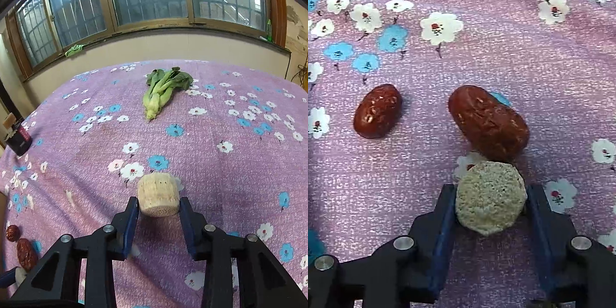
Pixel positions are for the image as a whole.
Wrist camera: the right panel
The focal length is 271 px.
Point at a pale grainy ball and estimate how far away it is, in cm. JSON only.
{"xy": [490, 204], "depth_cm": 10.5}
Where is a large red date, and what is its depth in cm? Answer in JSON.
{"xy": [488, 122], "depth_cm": 12.3}
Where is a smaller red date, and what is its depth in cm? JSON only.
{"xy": [378, 111], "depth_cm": 12.7}
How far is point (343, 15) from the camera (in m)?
0.167
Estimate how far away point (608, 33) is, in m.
0.176
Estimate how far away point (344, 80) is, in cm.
15.2
